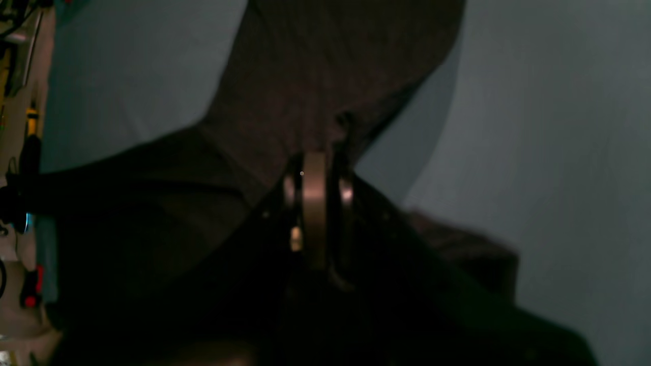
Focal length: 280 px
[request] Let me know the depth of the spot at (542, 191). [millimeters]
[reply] 134 mm
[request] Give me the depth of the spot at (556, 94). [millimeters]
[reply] 134 mm
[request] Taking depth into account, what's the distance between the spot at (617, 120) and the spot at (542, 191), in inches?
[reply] 1.7 in
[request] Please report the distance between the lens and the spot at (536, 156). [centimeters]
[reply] 13.6 cm
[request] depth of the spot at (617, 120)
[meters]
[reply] 0.122 m
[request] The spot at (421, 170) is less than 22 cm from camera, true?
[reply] Yes
